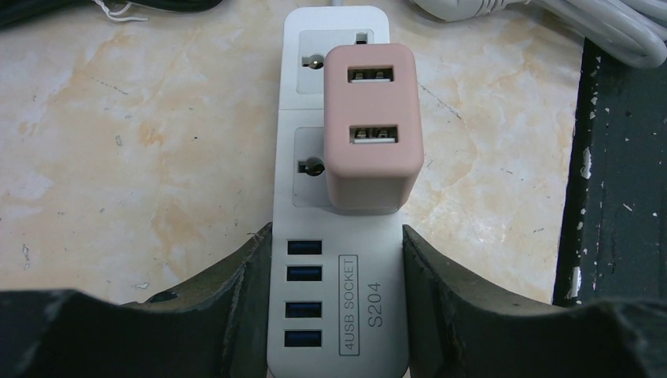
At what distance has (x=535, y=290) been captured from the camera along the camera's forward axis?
15.7cm

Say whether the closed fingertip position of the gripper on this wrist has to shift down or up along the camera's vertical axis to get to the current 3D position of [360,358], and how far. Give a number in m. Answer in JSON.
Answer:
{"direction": "down", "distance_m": 0.037}

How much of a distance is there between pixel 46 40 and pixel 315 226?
0.588 feet

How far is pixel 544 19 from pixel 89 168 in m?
0.267

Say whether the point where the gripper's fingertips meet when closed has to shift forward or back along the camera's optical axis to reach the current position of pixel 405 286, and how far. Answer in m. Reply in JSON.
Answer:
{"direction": "back", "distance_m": 0.022}

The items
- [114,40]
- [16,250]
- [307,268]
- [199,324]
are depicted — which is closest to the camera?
[199,324]

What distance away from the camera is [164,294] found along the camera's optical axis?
0.253ft

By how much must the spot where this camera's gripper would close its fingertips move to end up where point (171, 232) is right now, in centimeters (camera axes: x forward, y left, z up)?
(0.3, 7.6, 0.0)

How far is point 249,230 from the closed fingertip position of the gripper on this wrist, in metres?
0.041

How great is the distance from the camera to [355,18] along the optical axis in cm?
15.5

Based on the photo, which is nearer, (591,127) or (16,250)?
(16,250)

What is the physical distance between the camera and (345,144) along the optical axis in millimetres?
85

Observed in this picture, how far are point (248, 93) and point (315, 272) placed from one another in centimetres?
10.5

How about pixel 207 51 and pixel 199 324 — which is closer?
pixel 199 324

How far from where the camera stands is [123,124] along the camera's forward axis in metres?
0.166

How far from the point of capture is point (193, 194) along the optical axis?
159mm

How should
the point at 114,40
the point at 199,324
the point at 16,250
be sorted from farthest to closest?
the point at 114,40 > the point at 16,250 > the point at 199,324

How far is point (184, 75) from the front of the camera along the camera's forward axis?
0.581 ft

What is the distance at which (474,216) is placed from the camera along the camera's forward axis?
166mm

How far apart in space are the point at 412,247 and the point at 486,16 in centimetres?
16.4

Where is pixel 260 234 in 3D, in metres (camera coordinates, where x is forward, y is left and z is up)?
(0.130, 0.030, -0.017)

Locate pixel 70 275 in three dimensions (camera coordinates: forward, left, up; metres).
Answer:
(0.144, 0.115, -0.037)

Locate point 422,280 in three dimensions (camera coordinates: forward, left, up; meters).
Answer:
(0.105, -0.026, -0.028)

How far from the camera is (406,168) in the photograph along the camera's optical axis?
8.4 centimetres

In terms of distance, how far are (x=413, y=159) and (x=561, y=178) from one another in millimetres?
134

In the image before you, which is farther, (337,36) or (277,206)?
(337,36)

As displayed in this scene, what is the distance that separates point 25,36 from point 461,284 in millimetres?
239
